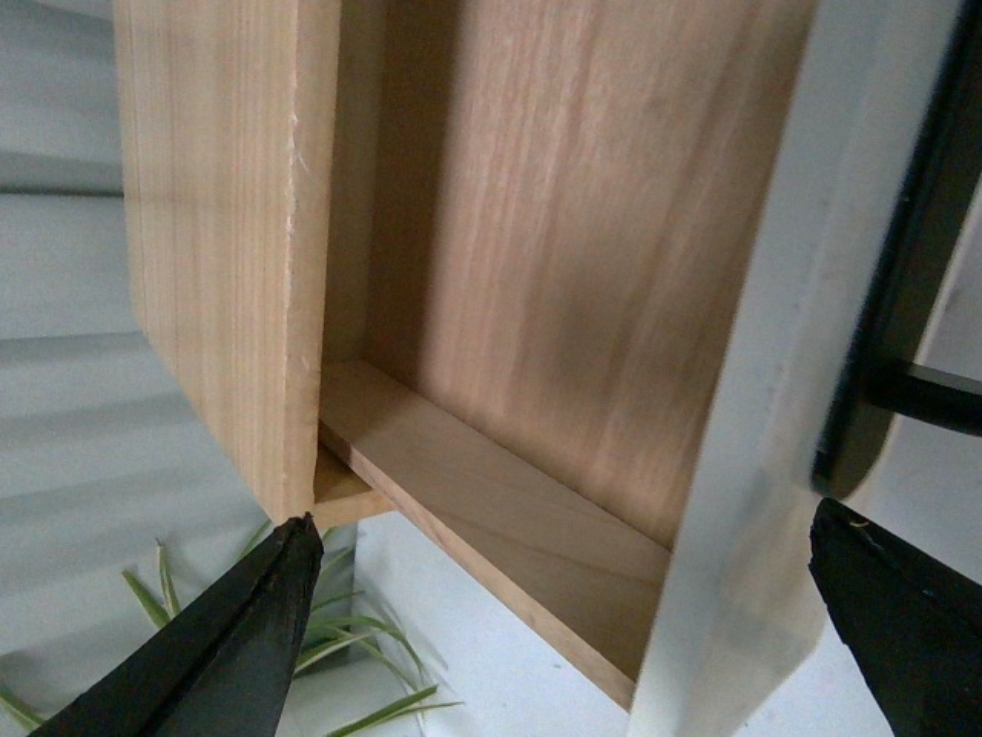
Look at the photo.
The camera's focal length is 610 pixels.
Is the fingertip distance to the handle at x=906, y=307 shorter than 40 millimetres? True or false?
False.

